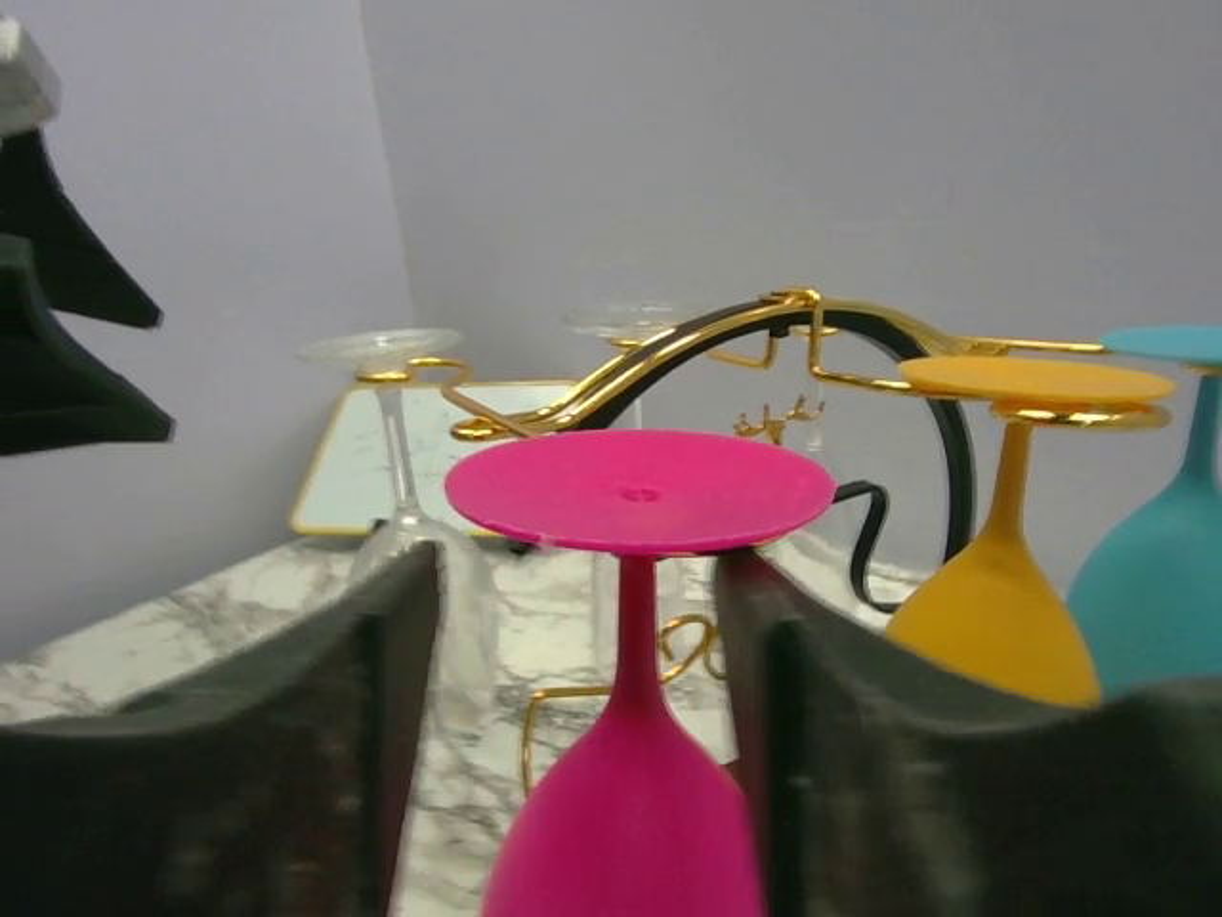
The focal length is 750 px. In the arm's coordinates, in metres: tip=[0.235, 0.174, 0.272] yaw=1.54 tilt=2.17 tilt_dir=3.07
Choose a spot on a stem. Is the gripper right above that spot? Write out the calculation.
Stem: at (1003, 520)
Where the gripper would land: (580, 554)
Gap right in the image ~ 0.132 m
Gap up in the image ~ 0.086 m
Image right, in the arm's axes = (cos(yaw), sin(yaw)) = (cos(1.54), sin(1.54)) = (0.031, 1.000)
Image up, in the arm's axes = (-sin(yaw), cos(yaw)) = (-1.000, 0.031)
Move = gap right * image right + gap up * image up = 0.132 * (0.031, 1.000) + 0.086 * (-1.000, 0.031) = (-0.082, 0.135) m
Goal = tip + move = (0.235, 0.174) + (-0.082, 0.135) = (0.153, 0.309) m
Distance to move = sqrt((-0.082)**2 + 0.135**2) = 0.158 m
Lined up (within 0.02 m)? 0.158 >= 0.02, so no
